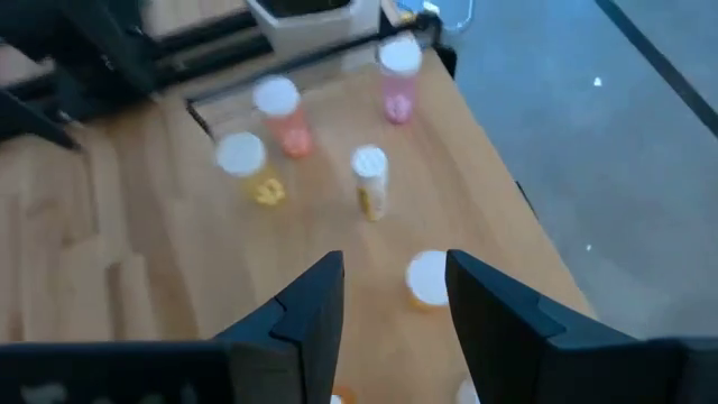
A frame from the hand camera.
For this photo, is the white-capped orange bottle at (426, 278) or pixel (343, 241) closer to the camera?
The white-capped orange bottle at (426, 278).
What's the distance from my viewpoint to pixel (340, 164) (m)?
0.272 m.
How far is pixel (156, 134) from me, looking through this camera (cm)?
46.6 cm.
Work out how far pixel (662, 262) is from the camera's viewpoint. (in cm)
122.1 cm.
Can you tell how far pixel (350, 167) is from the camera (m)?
0.271 m.
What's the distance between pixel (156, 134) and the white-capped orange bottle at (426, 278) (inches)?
17.1 in.
